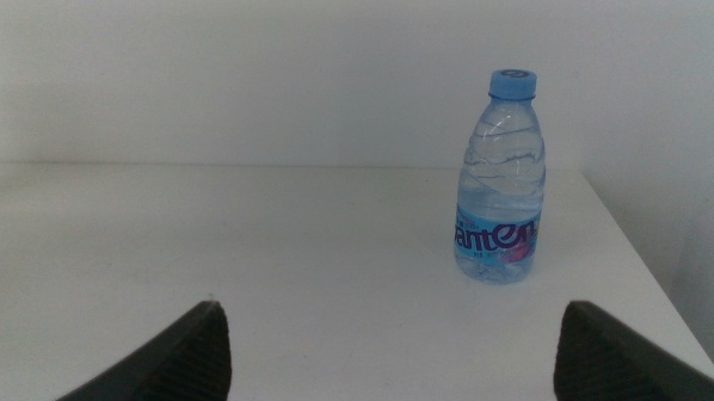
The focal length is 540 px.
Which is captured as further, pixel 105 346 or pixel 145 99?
pixel 145 99

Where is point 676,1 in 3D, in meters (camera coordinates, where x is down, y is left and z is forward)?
(-0.200, -0.321, 0.538)

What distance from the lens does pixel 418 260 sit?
1.573 feet

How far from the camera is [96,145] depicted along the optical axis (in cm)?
66.6

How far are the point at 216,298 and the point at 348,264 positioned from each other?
0.373 ft

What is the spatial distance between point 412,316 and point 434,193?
20.7 cm

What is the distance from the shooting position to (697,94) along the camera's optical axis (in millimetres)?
581

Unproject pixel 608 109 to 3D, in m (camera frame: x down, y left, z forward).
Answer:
(-0.101, -0.279, 0.597)

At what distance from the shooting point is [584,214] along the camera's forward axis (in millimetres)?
550

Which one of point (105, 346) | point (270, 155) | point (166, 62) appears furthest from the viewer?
point (270, 155)

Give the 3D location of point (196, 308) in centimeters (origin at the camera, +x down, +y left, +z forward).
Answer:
(2.2, 3.3, 11.2)

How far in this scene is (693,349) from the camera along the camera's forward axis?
0.375 m

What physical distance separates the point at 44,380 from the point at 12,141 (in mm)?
428

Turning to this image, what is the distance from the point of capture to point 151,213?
1.823ft

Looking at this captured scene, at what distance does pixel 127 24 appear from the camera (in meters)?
0.592

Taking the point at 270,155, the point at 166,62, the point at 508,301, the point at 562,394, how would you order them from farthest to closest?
the point at 270,155, the point at 166,62, the point at 508,301, the point at 562,394

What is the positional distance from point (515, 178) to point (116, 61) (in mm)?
464

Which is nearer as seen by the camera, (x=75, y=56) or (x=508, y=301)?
(x=508, y=301)

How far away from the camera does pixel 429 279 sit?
1.492ft

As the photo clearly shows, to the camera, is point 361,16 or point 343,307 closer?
point 343,307

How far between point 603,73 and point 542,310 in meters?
0.300

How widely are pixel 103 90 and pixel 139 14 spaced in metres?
0.104

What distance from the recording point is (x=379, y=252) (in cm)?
49.1
